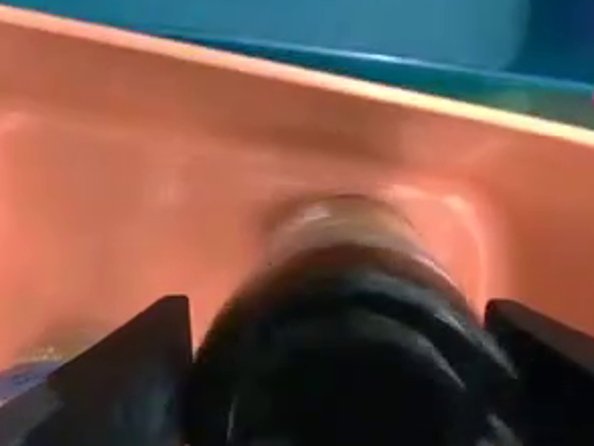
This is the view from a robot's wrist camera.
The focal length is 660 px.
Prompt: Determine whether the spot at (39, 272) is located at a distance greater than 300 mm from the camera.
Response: no

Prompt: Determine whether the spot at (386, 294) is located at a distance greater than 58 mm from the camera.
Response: yes

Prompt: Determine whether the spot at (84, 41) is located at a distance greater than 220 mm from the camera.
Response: no

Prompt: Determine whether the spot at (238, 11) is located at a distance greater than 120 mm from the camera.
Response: yes

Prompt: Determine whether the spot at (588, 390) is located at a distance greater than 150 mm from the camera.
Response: no

